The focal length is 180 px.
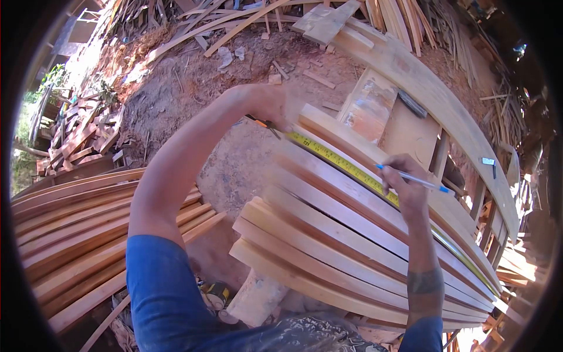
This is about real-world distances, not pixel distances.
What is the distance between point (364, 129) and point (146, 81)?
1874 millimetres

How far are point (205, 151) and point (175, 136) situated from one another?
0.049 m

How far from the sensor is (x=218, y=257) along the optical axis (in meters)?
1.252

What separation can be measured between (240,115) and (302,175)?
18.1 cm

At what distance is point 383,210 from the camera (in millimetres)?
361

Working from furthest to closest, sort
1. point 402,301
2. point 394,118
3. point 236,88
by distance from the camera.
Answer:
point 394,118 > point 402,301 > point 236,88

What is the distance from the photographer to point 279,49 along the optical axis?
1218 millimetres

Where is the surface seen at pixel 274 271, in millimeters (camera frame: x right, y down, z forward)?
(-27, 197, 362)

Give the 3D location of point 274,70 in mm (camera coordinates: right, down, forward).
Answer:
(-100, -894, 1261)

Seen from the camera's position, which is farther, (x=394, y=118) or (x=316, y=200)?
(x=394, y=118)

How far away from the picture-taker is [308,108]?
1.180 ft

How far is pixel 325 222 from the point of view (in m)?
0.368

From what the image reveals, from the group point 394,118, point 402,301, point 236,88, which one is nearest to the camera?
point 236,88

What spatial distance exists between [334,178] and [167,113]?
140.1 cm

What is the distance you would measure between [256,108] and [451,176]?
1.131 meters

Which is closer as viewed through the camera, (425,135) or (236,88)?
(236,88)

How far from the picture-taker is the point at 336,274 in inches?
14.08

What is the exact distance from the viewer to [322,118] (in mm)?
357

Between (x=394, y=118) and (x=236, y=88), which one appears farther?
(x=394, y=118)

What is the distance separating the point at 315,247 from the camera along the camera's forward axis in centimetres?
36.5

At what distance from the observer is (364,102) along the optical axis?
18.24 inches

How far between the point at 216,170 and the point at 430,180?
1.303 m

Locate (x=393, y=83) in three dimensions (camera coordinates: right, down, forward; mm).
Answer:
(366, -336, 472)
